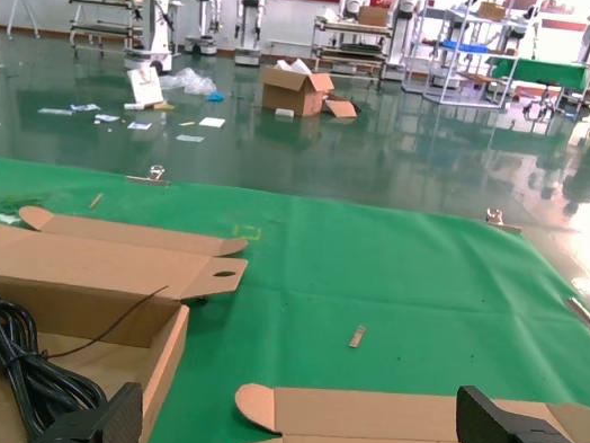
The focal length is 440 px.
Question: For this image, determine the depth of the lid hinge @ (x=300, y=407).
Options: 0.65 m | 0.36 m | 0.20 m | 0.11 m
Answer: 0.36 m

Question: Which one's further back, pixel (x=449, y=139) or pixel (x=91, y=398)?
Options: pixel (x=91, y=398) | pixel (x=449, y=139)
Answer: pixel (x=449, y=139)

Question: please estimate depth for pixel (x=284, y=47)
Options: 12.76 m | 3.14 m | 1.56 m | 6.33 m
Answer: 6.33 m

